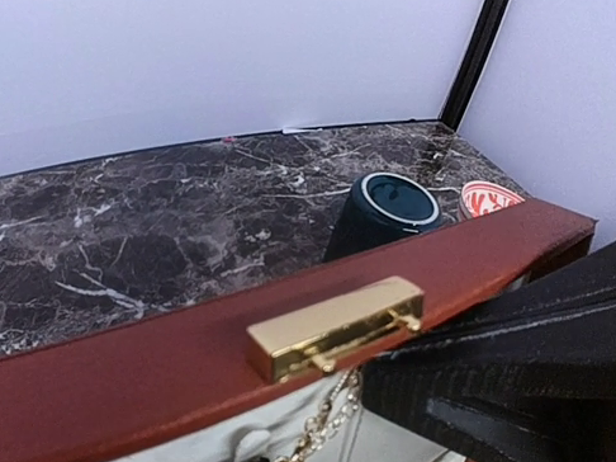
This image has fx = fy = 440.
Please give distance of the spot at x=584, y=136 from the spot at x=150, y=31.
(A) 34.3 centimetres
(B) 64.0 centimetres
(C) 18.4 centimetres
B
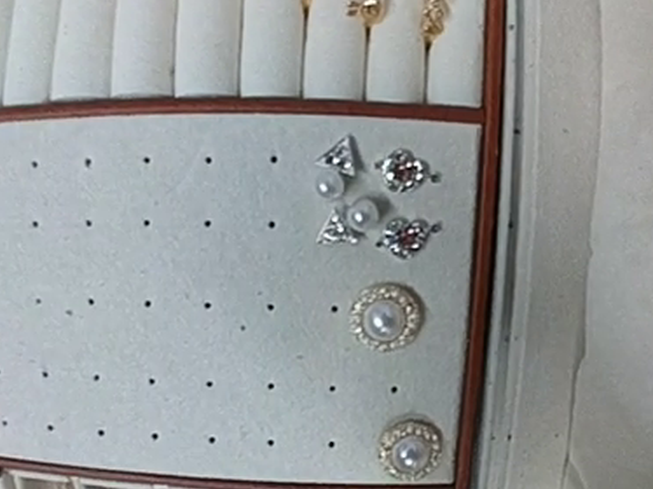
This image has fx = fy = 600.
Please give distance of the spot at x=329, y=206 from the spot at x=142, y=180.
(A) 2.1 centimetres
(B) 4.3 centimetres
B
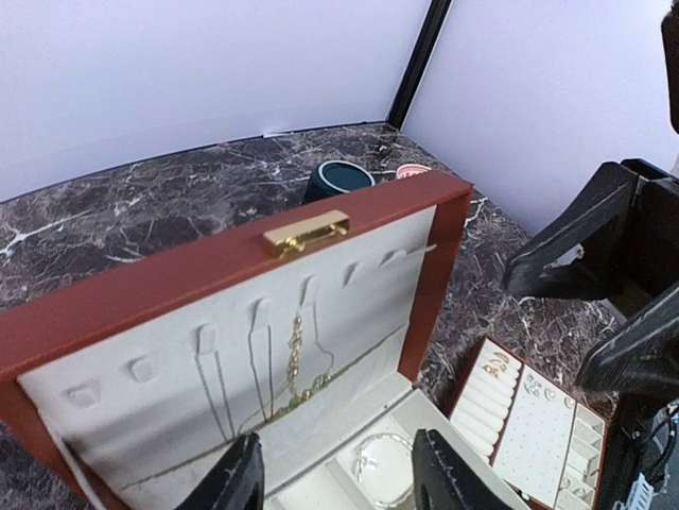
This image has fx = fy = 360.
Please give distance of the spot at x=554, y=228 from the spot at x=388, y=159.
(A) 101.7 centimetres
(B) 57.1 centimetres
B
